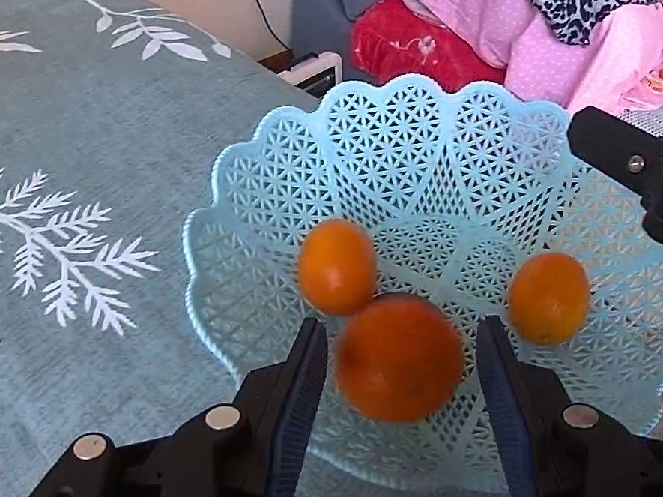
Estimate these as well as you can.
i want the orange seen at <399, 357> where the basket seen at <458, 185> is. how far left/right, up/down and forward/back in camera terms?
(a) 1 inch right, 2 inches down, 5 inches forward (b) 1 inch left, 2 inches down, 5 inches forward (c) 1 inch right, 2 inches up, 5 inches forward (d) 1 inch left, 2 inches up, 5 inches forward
c

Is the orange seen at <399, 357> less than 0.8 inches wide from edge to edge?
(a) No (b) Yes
a

